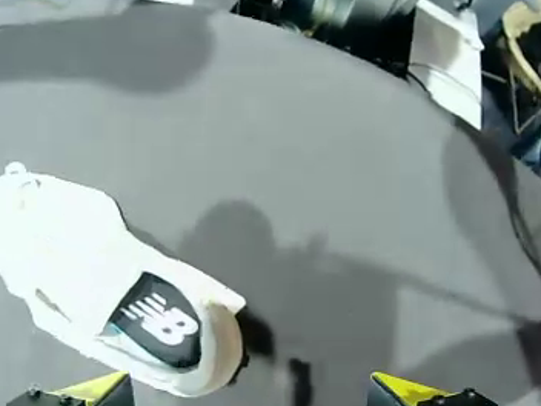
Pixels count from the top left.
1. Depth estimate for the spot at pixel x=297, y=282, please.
Approximately 11.3 inches.
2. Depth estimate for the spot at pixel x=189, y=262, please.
Approximately 11.0 inches.
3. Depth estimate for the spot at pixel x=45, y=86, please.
Approximately 11.9 inches.
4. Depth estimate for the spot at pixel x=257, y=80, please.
Approximately 13.0 inches.
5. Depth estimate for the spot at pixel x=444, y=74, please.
Approximately 26.0 inches.
